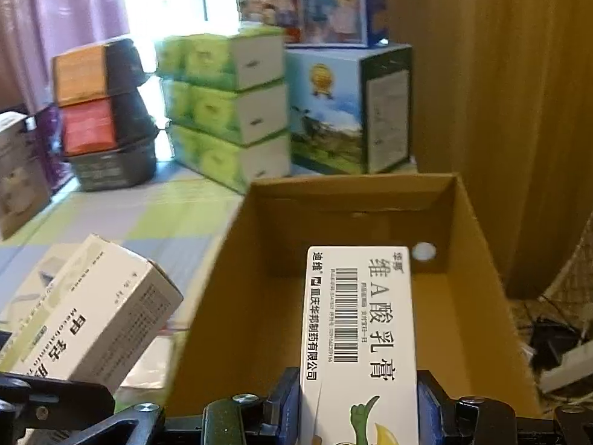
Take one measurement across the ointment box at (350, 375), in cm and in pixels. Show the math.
Physical size ≈ 3.4 cm
Endpoints: (301, 375), (416, 375)
Size in pixels = 416 - 301 = 115 px
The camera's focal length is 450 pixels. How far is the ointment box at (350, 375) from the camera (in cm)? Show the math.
Distance from the camera = focal length · physical size / size in pixels = 450 · 3.4 / 115 = 13.3 cm
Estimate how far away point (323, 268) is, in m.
0.15
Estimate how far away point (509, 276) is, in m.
1.04
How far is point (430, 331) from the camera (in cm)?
45.6
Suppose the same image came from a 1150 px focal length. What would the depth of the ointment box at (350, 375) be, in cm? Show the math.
Distance from the camera = focal length · physical size / size in pixels = 1150 · 3.4 / 115 = 34.0 cm
